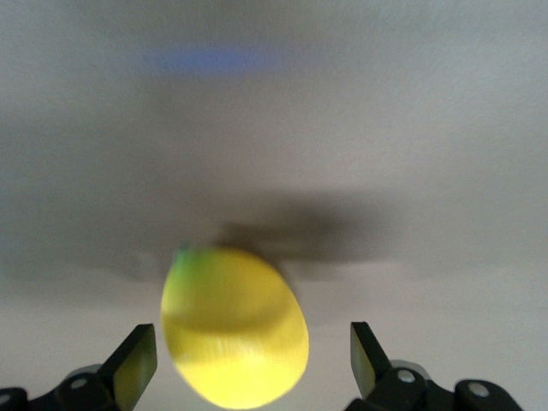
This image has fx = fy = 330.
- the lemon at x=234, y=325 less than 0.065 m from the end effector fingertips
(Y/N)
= Y.
